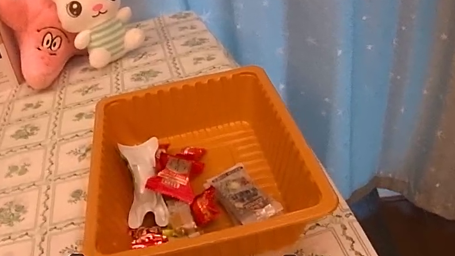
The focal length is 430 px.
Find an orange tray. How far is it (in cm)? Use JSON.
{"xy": [233, 113], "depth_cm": 54.9}
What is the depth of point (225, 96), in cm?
53.9
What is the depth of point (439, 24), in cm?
92.7
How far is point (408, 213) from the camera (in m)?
1.30
